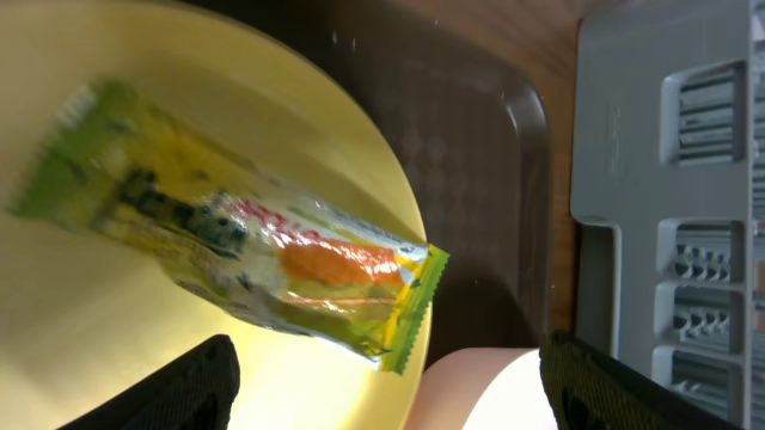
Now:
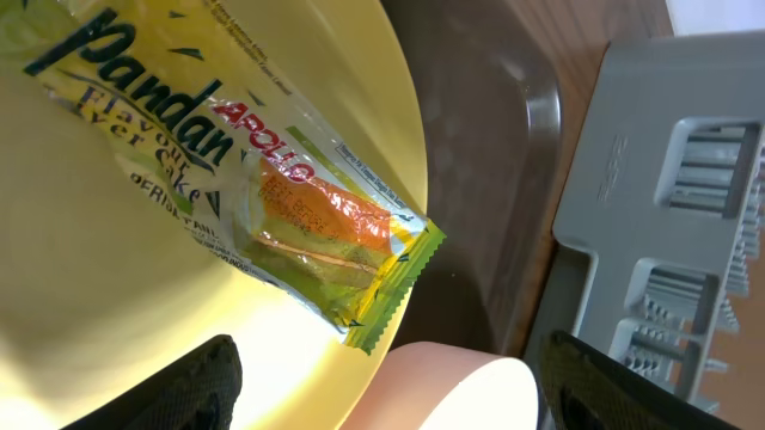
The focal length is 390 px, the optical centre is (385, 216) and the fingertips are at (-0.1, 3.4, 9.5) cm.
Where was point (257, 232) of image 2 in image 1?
[285, 295]
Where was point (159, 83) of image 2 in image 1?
[183, 204]
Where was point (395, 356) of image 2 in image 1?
[435, 368]
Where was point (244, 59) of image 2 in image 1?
[237, 169]
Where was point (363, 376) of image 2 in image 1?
[405, 394]
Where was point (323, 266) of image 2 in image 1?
[347, 309]
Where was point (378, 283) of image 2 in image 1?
[397, 311]
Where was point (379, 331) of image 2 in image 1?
[407, 352]
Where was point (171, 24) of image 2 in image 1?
[179, 161]
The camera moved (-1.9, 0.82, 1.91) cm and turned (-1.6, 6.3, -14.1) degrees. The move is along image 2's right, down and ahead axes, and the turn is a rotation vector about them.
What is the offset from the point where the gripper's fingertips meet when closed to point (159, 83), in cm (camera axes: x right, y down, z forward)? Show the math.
Same point in image 1: (183, 204)
Lens distortion: small
With the camera's turn undone = (183, 204) rotated by (1.6, -6.3, 14.1) degrees = (136, 134)
Parallax in y = 134 − 83 = 51 px
Pixels from centre = 134 − 216 = -82 px
Depth = (focal length × move down − pixels from centre × move ahead) ÷ parallax = (390 × 0.82 − (-82) × 1.91) ÷ 51 = (319.8 − (-156.62)) ÷ 51 = 476.42 ÷ 51 = 9.3 cm
Right of the camera = (x − centre x) × depth ÷ focal length = (159 − 385) × 9.3 ÷ 390 = -5.4 cm
Down from the camera = (y − centre y) × depth ÷ focal length = (83 − 216) × 9.3 ÷ 390 = -3.2 cm
From the fingertips = (right, down, depth) − fingertips = (-5.4, -3.2, 9.3) − (-0.1, 3.4, 9.5) = (-5.3, -6.6, -0.2) cm
Between the fingers? no
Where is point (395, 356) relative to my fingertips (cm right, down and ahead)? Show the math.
Same point in image 1: (435, 368)
Lens distortion: small
With the camera's turn undone = (435, 368) rotated by (1.6, -6.3, 14.1) degrees = (355, 358)
Parallax in x = 355 − 395 = -40 px
Pixels from centre = 355 − 385 = -30 px
Depth = (focal length × move right − pixels from centre × move ahead) ÷ parallax = (390 × (-1.9) − (-30) × 1.91) ÷ (-40) = (-741 − (-57.3)) ÷ (-40) = -683.7 ÷ (-40) = 17.1 cm
Right of the camera = (x − centre x) × depth ÷ focal length = (395 − 385) × 17.1 ÷ 390 = 0.4 cm
Down from the camera = (y − centre y) × depth ÷ focal length = (356 − 216) × 17.1 ÷ 390 = 6.1 cm
From the fingertips = (right, down, depth) − fingertips = (0.4, 6.1, 17.1) − (-0.1, 3.4, 9.5) = (0.5, 2.7, 7.6) cm
Between the fingers? no
